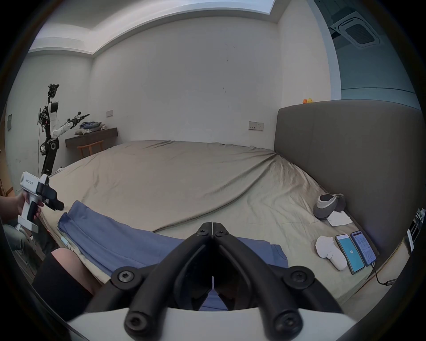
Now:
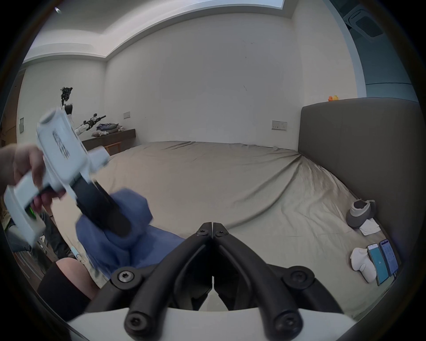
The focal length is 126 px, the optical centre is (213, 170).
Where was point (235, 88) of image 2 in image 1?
[215, 90]
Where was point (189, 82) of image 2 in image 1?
[171, 83]
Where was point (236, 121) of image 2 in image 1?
[215, 122]
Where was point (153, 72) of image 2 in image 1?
[137, 71]
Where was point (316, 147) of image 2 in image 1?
[290, 146]
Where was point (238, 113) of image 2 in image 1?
[216, 114]
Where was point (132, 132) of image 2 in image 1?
[114, 131]
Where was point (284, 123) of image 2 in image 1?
[261, 124]
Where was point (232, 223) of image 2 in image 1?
[200, 212]
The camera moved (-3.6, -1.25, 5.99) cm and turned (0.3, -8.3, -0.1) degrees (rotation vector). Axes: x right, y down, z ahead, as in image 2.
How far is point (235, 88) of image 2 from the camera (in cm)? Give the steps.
Match in image 1: (215, 90)
Lens distortion: too large to triangulate
Depth by eye ≈ 116.6 cm
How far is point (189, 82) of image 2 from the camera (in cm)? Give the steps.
Match in image 1: (171, 83)
Lens distortion: too large to triangulate
Depth by eye ≈ 124.4 cm
